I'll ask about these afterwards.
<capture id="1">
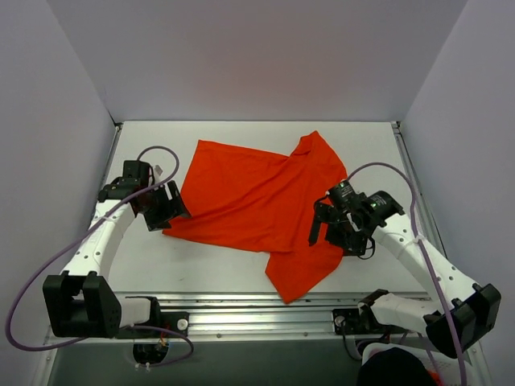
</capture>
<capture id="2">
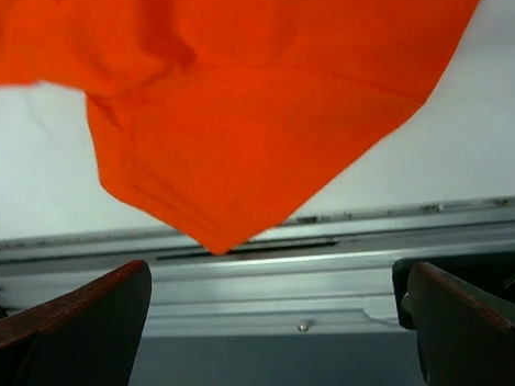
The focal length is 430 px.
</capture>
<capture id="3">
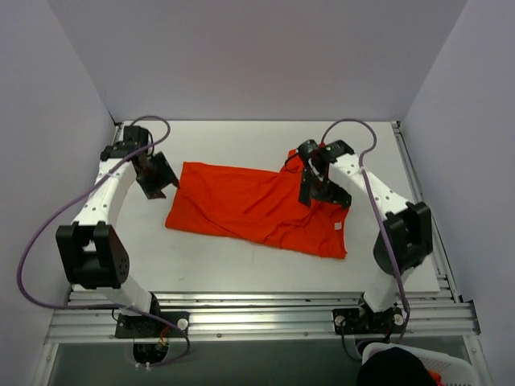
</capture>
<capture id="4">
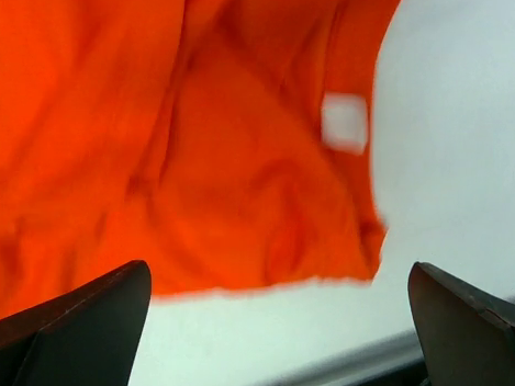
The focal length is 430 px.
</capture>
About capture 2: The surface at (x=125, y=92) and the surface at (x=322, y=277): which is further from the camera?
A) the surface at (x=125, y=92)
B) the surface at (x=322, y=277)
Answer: B
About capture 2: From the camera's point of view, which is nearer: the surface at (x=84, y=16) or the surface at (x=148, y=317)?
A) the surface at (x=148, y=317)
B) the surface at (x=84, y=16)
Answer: B
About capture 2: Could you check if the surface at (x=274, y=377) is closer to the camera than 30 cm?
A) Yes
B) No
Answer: B
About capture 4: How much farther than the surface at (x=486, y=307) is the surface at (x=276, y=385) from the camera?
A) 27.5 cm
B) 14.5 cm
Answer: A
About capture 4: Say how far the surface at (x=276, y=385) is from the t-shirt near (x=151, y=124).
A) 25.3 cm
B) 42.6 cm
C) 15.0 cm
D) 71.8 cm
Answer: A
